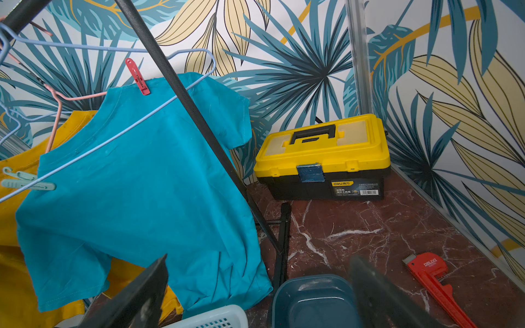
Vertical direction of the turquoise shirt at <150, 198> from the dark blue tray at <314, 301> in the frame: up
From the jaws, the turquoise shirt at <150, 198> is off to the left as seen in the photo.
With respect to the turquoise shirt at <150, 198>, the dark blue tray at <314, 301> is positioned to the right in the frame.
